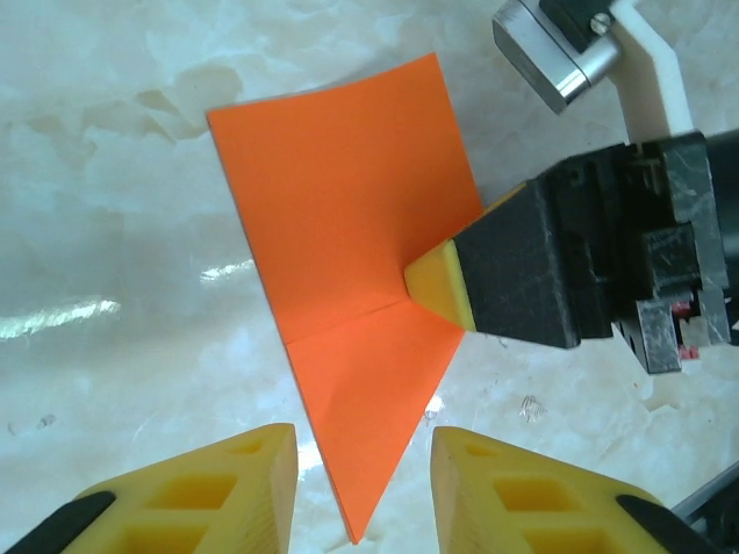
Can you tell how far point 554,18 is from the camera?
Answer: 14.2 centimeters
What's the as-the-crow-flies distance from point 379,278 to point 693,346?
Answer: 11.7 centimeters
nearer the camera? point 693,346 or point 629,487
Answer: point 629,487
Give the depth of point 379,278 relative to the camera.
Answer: 20.5 centimeters
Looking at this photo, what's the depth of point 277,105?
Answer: 18.7 centimeters
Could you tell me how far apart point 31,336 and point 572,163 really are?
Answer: 18.5 centimeters
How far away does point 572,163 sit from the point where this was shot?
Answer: 14.2 centimeters
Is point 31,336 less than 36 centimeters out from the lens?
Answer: yep
